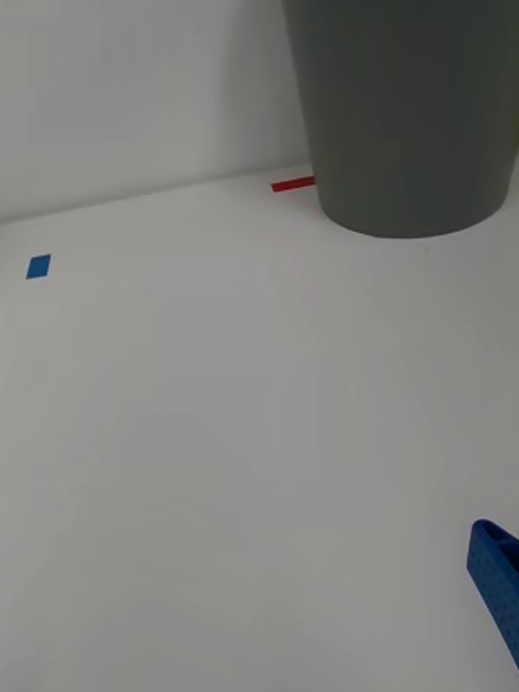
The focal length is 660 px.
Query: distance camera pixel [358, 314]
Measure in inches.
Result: 18.0
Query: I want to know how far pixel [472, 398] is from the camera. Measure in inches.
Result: 15.0
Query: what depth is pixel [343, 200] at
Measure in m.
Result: 0.531
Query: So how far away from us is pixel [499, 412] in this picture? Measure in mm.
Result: 371
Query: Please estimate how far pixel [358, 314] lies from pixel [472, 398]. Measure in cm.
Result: 10.5
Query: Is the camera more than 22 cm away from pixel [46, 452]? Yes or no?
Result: Yes.
